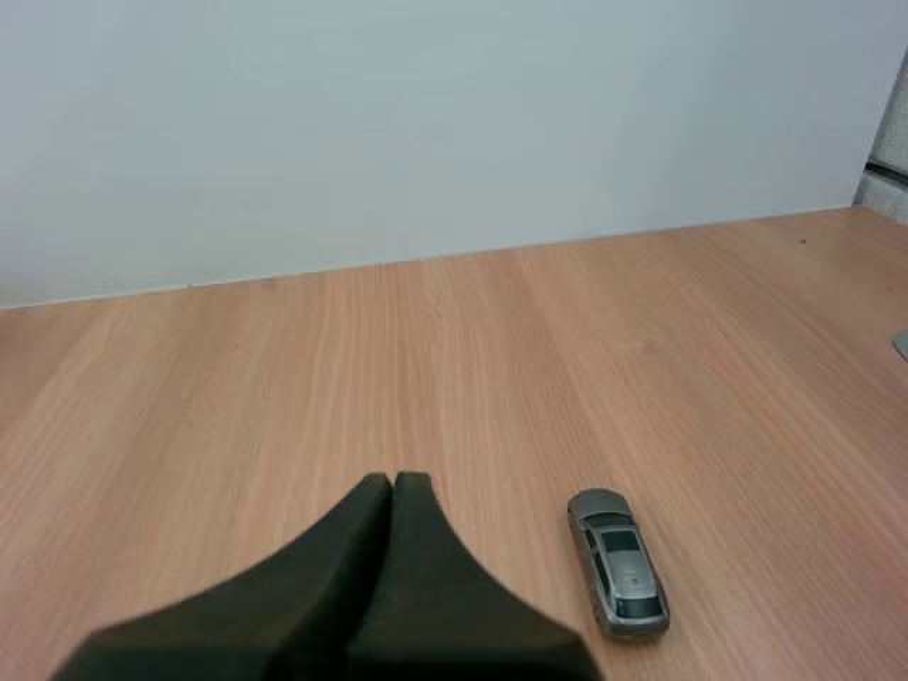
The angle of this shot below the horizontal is 35°.
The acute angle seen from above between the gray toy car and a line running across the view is 86°.
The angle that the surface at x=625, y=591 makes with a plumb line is 76°.
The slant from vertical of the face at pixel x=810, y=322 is 90°.
